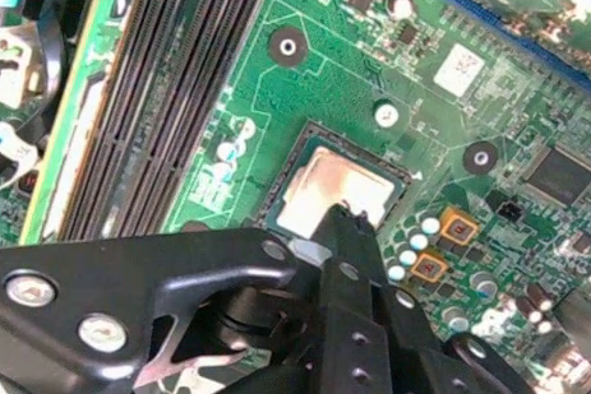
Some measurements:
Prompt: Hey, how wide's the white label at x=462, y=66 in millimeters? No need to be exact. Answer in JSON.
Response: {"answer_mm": 11}

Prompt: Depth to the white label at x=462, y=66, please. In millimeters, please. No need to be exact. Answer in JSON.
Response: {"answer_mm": 160}

